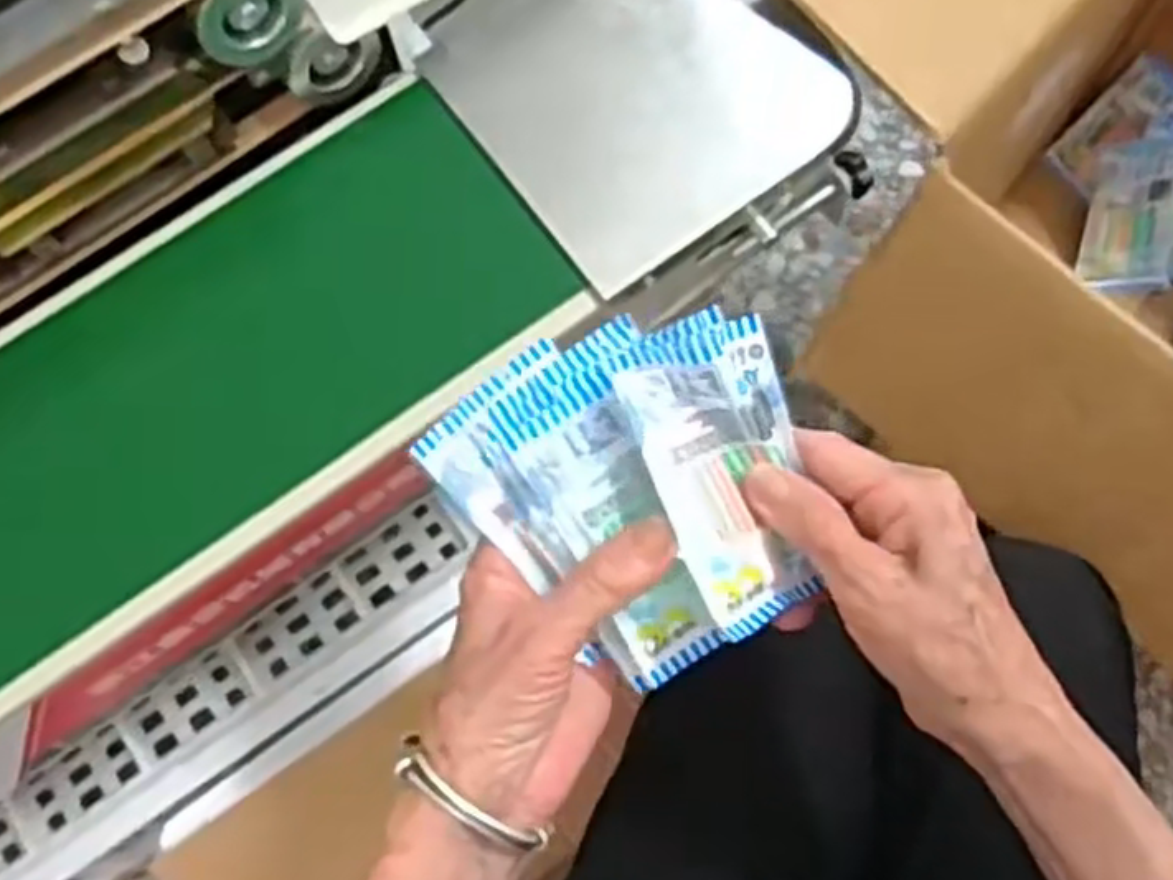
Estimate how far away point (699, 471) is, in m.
0.379
